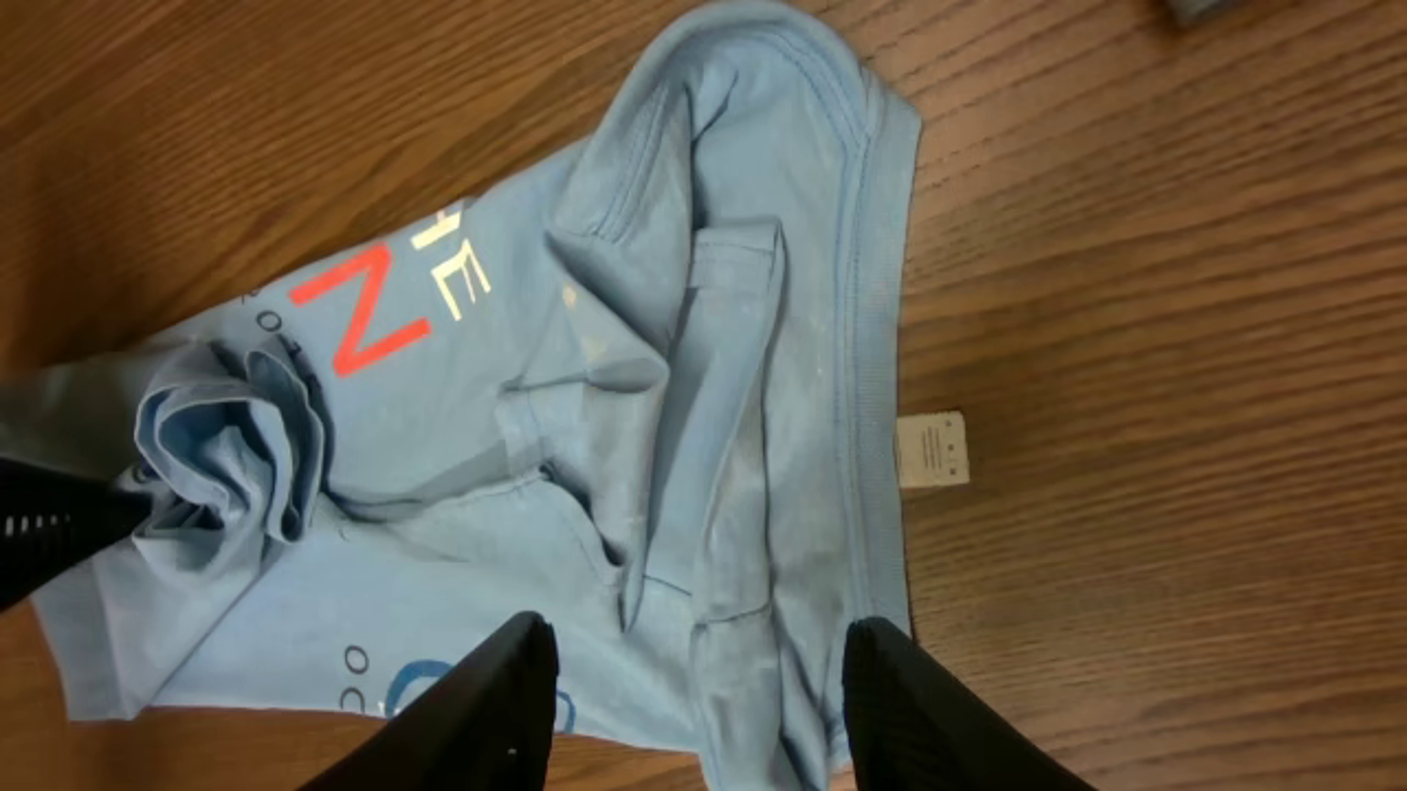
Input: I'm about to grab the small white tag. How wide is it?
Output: around 2.3 cm
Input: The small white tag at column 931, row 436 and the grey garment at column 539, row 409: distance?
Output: around 14.8 cm
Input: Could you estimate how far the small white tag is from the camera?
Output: around 25.5 cm
